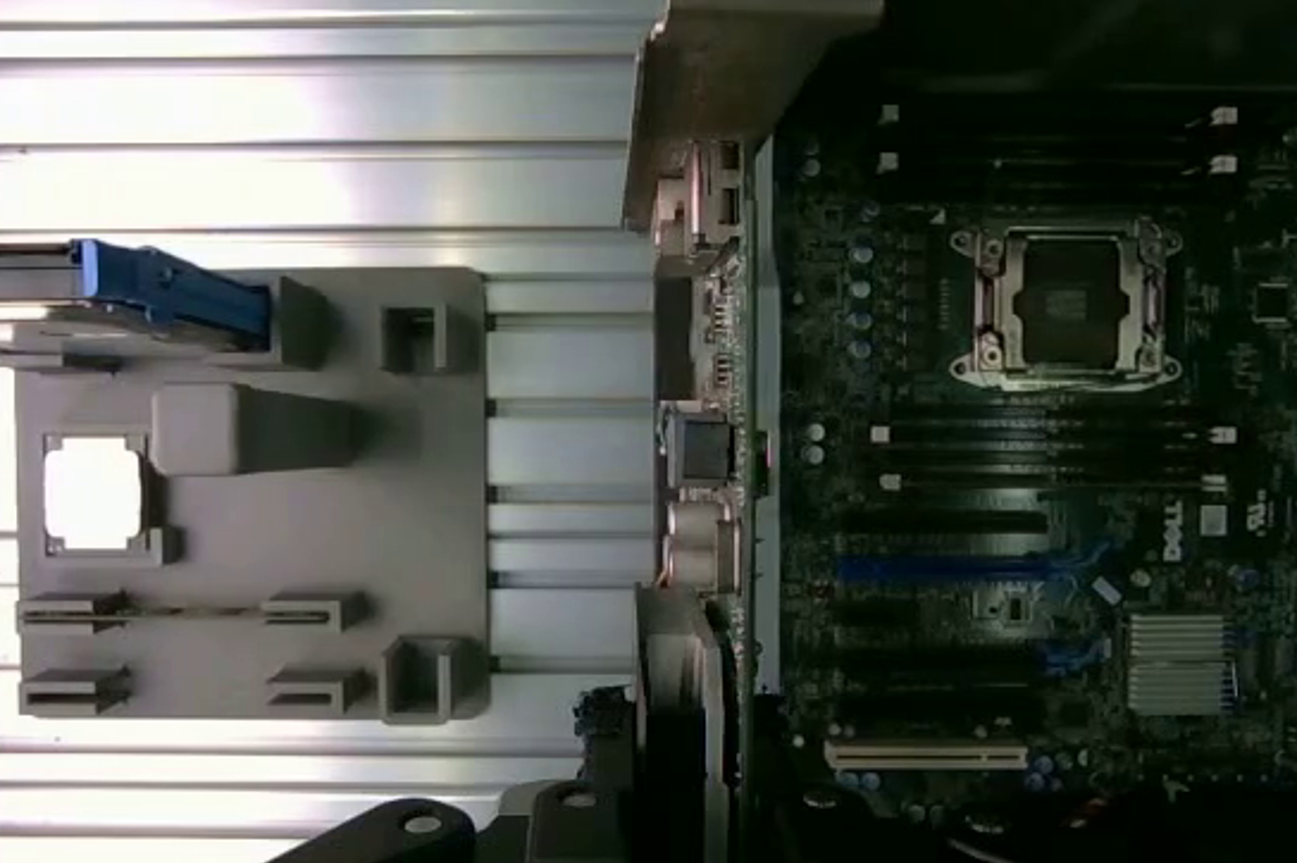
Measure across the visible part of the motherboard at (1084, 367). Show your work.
Physical size ≈ 30.7 cm
Edge pixels: (1084, 96), (1084, 790)
Size in pixels = 790 - 96 = 694 px
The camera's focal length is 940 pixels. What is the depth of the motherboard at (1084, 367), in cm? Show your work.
Distance = focal length · physical size / size in pixels = 940 · 30.7 / 694 = 41.6 cm
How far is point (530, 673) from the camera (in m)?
0.439
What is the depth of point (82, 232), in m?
0.439
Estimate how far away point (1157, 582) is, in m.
0.415
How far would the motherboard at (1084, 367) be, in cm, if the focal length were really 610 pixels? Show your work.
Distance = focal length · physical size / size in pixels = 610 · 30.7 / 694 = 27.0 cm
